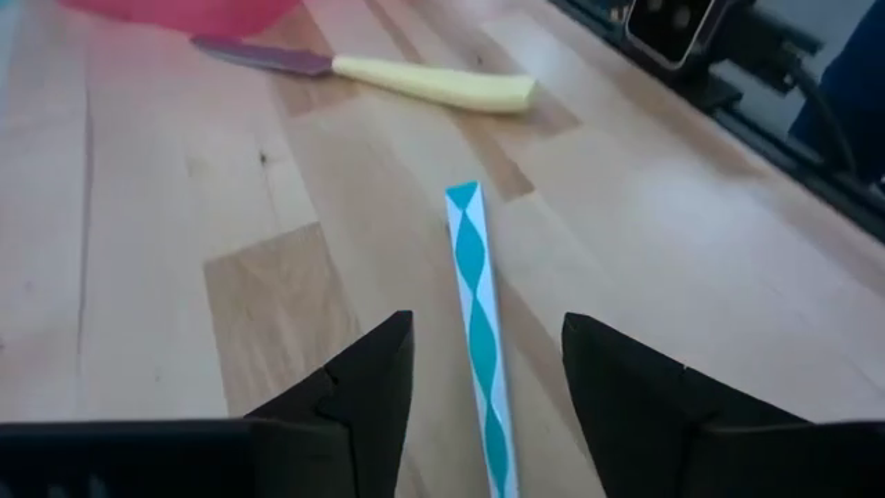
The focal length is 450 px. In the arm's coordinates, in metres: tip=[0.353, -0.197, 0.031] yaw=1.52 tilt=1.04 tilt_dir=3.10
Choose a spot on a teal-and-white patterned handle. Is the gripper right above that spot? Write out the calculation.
Teal-and-white patterned handle: pixel (465, 206)
Going straight down, the gripper lands at: (483, 382)
Offset right in the picture ≈ -0.003 m
Offset up in the picture ≈ 0.065 m
Picture right, in the arm's axes = (cos(yaw), sin(yaw)) = (cos(1.52), sin(1.52)) = (0.051, 0.999)
Picture up, in the arm's axes = (-sin(yaw), cos(yaw)) = (-0.999, 0.051)
Move = offset right · picture right + offset up · picture up = -0.003 · (0.051, 0.999) + 0.065 · (-0.999, 0.051) = (-0.065, 0.000) m
Target = tip + move = (0.353, -0.197) + (-0.065, 0.000) = (0.288, -0.197) m
Distance to move = √((-0.065)² + 0.000²) = 0.065 m
Lined up (within 0.02 m)? 0.065 ≥ 0.02, so no
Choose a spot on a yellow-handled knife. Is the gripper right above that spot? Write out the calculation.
Yellow-handled knife: pixel (468, 90)
Going straight down, the gripper lands at: (483, 382)
Offset right in the picture ≈ 0.000 m
Offset up in the picture ≈ 0.143 m
Picture right, in the arm's axes = (cos(yaw), sin(yaw)) = (cos(1.52), sin(1.52)) = (0.051, 0.999)
Picture up, in the arm's axes = (-sin(yaw), cos(yaw)) = (-0.999, 0.051)
Move = offset right · picture right + offset up · picture up = 0.000 · (0.051, 0.999) + 0.143 · (-0.999, 0.051) = (-0.143, 0.007) m
Target = tip + move = (0.353, -0.197) + (-0.143, 0.007) = (0.210, -0.190) m
Distance to move = √((-0.143)² + 0.007²) = 0.143 m
Lined up (within 0.02 m)? 0.143 ≥ 0.02, so no
